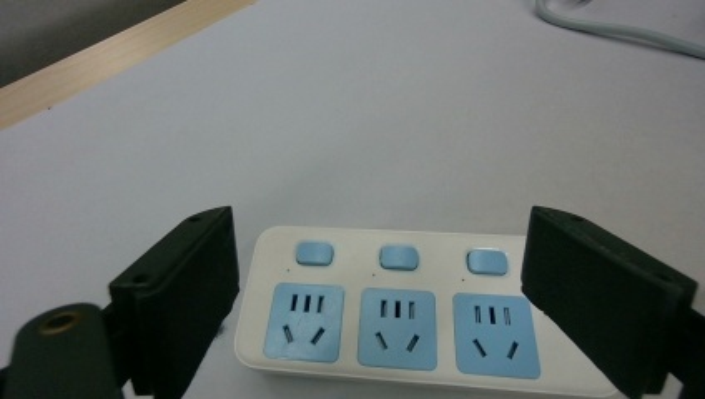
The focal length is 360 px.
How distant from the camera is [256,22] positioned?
0.344m

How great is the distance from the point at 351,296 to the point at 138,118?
231 mm

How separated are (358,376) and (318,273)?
0.164ft

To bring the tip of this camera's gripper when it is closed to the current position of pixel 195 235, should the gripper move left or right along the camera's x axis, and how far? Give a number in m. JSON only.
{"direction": "left", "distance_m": 0.045}

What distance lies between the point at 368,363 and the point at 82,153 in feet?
0.855

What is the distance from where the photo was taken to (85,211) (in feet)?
0.792

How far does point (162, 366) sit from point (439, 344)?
0.122 metres

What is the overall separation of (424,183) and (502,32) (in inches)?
6.93

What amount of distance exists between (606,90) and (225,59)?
309mm

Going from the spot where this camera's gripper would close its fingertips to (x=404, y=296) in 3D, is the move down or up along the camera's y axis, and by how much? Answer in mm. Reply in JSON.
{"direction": "down", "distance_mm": 38}

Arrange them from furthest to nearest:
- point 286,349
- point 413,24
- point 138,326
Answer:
point 413,24 → point 286,349 → point 138,326

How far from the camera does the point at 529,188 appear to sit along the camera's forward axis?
8.99 inches

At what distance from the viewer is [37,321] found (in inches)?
2.39

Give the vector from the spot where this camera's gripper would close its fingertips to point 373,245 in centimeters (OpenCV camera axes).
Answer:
(0.1, 1.6, 7.1)

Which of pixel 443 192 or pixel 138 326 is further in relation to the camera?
pixel 443 192

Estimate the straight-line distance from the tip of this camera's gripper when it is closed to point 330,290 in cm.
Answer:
7.2

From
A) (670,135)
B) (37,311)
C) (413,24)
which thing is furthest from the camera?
(413,24)

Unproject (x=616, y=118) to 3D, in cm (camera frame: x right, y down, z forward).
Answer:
(18.7, -5.7, 25.3)

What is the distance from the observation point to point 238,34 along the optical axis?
33.5cm

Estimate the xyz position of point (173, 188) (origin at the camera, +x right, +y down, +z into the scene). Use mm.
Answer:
(-122, -8, 246)

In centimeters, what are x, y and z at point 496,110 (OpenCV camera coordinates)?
(10.6, -6.6, 26.4)

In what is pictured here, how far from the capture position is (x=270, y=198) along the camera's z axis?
0.777 ft

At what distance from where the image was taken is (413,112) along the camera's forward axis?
0.269 metres

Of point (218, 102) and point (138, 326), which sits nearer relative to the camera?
point (138, 326)

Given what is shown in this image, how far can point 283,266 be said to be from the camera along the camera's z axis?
7.12 inches

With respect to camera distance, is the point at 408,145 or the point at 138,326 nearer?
the point at 138,326

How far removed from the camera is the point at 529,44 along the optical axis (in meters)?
0.301
